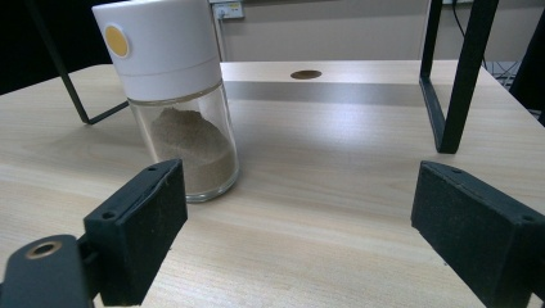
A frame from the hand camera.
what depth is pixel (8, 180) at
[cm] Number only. 31.4
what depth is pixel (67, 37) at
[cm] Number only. 118.6
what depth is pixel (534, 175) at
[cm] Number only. 25.5
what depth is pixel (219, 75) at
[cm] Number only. 22.6
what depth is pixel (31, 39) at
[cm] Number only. 103.1
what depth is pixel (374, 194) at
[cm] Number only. 24.8
